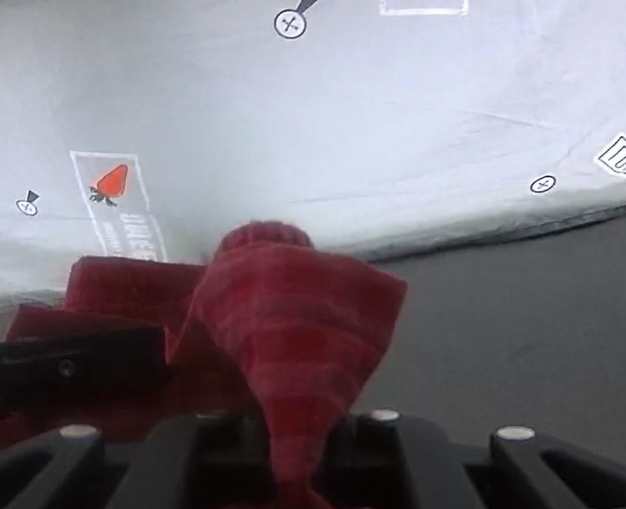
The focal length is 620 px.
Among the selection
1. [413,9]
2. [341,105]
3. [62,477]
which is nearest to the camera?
[62,477]

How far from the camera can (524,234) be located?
2.150 feet

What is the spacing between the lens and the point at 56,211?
2.305 feet

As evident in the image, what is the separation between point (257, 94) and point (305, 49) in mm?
65

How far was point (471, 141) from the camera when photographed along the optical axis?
2.000 feet

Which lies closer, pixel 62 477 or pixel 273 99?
pixel 62 477

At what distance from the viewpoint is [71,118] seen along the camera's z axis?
0.626 m

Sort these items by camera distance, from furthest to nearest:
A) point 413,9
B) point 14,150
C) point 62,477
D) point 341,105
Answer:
point 14,150
point 341,105
point 413,9
point 62,477

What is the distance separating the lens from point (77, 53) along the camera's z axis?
586mm

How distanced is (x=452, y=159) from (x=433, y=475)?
57.3cm

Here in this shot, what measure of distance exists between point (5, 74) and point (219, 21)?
0.856ft

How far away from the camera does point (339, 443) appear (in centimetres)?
9.8

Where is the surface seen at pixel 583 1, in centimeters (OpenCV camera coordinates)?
(25.7, -23.7, 51.5)

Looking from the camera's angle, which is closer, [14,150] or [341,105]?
[341,105]

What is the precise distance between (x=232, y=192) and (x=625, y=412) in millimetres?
443

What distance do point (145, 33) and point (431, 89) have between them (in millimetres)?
283

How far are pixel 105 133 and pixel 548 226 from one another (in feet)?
1.607

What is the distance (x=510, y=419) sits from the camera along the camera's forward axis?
1.446 ft

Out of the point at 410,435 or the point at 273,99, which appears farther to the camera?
the point at 273,99

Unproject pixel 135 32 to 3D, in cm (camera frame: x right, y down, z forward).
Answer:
(-17.4, -21.7, 56.7)

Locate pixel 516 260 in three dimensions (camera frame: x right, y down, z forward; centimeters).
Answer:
(21.2, 0.7, 62.5)

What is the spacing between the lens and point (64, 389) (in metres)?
0.139

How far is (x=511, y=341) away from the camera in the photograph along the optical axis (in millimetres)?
517
